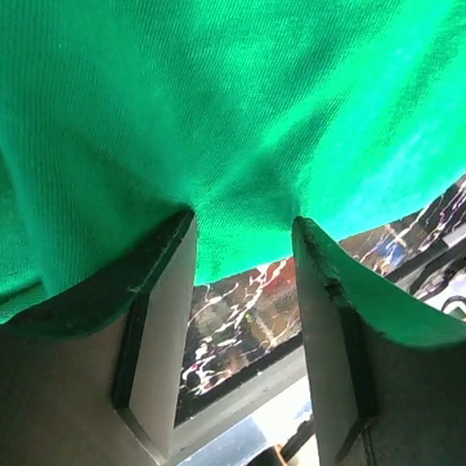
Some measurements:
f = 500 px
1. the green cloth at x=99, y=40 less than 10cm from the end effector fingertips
yes
